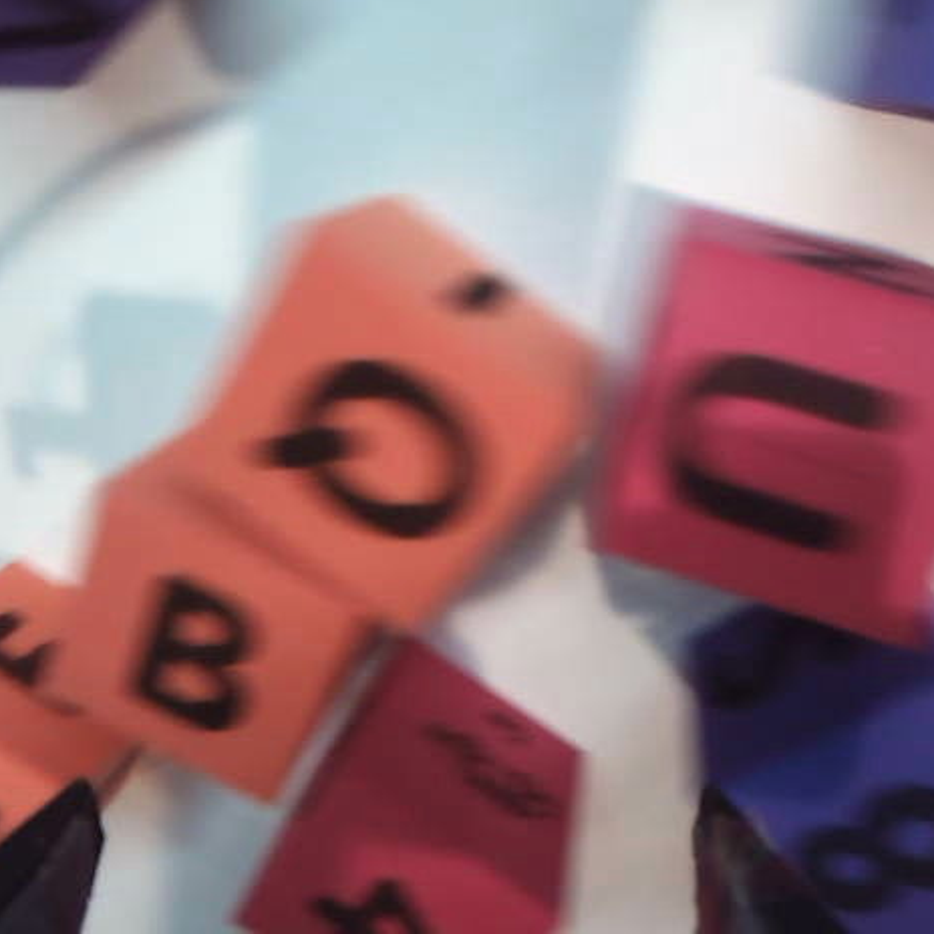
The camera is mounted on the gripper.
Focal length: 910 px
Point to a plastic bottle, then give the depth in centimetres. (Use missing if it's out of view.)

missing

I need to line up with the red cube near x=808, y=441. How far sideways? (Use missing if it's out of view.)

5.5 cm right, roughly.

